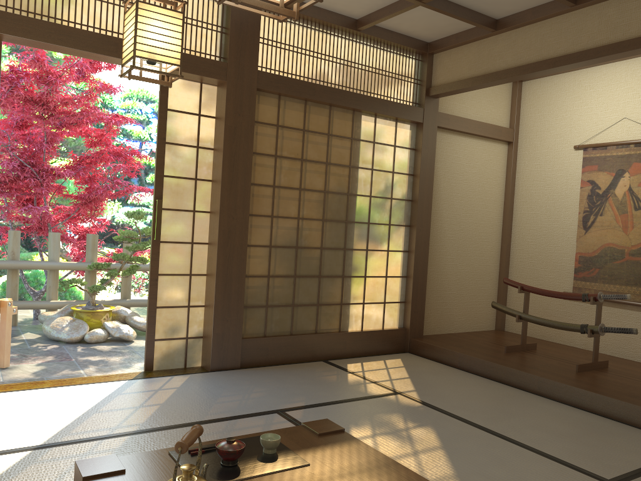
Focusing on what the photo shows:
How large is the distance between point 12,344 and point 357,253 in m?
3.32

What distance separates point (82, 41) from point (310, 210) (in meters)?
2.15

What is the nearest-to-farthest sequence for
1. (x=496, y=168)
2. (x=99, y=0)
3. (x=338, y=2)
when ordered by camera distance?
(x=99, y=0) → (x=338, y=2) → (x=496, y=168)

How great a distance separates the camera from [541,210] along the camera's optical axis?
19.3ft

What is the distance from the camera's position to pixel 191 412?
11.0 feet

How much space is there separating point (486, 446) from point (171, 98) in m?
3.22

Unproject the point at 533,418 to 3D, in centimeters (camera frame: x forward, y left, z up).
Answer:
(362, -139, -116)

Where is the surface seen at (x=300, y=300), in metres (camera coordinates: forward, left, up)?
(4.80, 0.17, -0.52)

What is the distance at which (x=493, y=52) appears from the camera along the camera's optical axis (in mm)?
4770

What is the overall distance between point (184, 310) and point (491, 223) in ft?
11.5

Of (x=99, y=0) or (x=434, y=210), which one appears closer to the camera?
(x=99, y=0)

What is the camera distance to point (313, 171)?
4.80 m

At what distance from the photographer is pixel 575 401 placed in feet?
13.0

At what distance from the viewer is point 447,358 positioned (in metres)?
5.00

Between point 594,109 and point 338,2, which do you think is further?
point 594,109

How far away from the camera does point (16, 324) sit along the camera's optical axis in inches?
236

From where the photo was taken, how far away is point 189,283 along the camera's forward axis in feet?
14.3

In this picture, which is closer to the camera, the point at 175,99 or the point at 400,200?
the point at 175,99

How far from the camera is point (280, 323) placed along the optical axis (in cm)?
471

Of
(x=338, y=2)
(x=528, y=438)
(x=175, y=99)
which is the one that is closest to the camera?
(x=528, y=438)

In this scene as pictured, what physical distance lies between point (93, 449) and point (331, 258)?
8.78ft

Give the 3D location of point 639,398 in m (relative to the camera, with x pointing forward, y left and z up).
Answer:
(3.78, -2.17, -1.08)

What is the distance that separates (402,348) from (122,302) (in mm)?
3316
